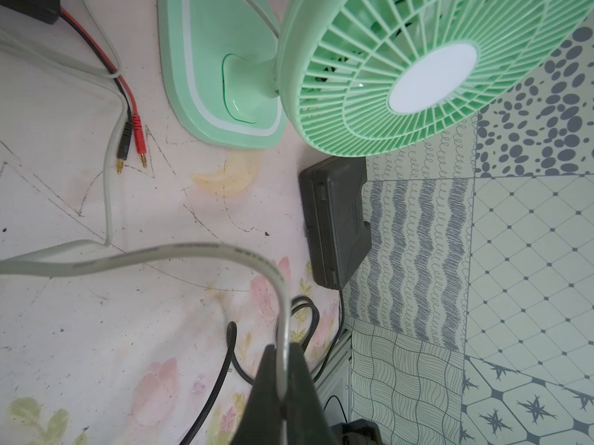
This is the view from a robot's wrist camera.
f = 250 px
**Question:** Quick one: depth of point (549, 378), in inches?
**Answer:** 19.7 in

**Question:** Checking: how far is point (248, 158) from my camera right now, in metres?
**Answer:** 0.361 m

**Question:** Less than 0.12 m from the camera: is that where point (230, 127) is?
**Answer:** no

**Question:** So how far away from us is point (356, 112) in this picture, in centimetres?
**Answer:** 20.6 cm

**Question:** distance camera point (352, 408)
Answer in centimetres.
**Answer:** 75.9 cm

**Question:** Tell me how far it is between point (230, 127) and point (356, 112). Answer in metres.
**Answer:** 0.166 m

